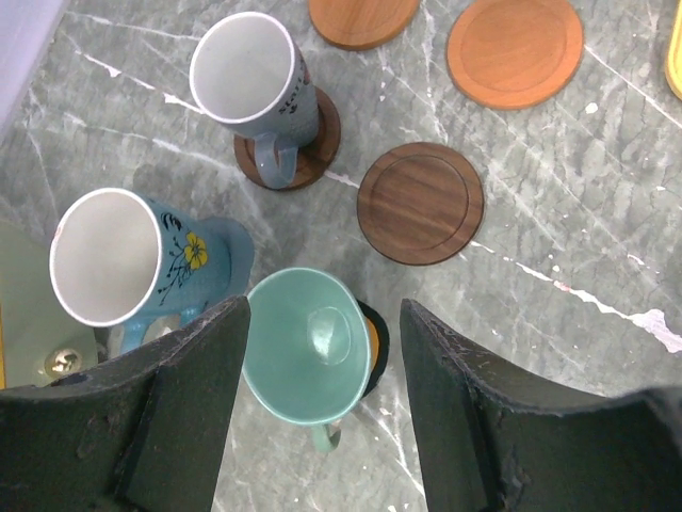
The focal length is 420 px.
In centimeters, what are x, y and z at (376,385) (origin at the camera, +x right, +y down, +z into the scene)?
(2.7, 9.2, 30.1)

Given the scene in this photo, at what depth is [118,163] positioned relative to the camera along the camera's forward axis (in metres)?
0.379

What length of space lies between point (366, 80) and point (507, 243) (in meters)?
0.164

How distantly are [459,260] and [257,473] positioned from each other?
0.222m

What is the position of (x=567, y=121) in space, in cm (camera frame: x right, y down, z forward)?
(15.6, -9.5, 28.4)

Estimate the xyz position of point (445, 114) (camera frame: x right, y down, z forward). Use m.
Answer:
(0.078, -0.106, 0.306)

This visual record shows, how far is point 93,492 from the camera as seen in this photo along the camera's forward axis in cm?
6.2

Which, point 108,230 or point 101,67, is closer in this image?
point 108,230

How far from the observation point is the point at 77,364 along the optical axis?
306 mm

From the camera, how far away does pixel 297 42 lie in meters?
0.343

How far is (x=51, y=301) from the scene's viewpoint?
1.024 ft

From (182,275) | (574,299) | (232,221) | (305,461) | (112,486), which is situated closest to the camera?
(112,486)

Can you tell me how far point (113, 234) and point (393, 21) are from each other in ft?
0.841

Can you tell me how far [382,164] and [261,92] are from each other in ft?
0.334

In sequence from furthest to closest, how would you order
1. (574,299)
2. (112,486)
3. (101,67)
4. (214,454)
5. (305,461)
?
(101,67)
(305,461)
(574,299)
(214,454)
(112,486)

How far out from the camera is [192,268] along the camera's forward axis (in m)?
0.261

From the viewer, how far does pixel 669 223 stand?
26.3 centimetres

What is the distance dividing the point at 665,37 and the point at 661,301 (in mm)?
173

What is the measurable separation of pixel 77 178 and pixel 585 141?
1.406ft

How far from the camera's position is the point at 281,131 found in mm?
266

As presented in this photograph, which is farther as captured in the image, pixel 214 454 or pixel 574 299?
pixel 574 299

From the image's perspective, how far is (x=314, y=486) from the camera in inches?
12.09

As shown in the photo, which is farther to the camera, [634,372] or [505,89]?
[505,89]
